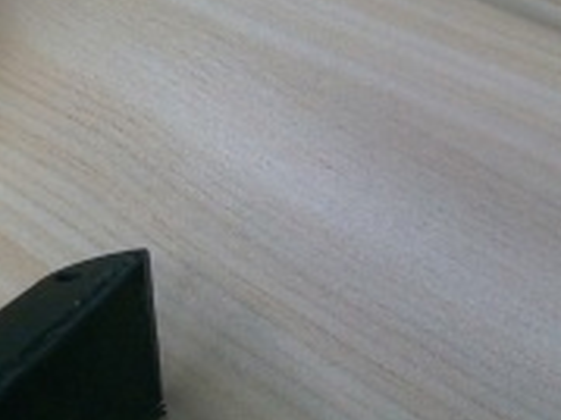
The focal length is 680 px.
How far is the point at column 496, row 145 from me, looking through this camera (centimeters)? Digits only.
11.3

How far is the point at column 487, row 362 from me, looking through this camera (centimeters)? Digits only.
9.6

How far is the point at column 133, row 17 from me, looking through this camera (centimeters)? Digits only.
14.1

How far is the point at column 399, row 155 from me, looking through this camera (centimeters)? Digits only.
11.6

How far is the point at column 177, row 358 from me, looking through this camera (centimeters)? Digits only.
10.5

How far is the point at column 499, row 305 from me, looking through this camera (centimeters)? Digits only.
10.0

